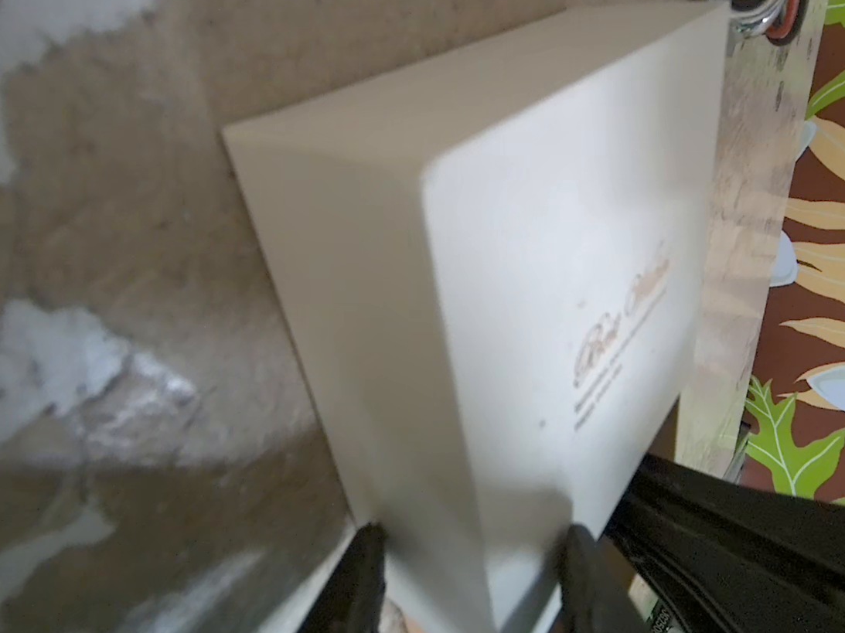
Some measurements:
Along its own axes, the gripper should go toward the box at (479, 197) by 0.0cm to the right and 7.0cm up.
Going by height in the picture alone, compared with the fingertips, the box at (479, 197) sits higher.
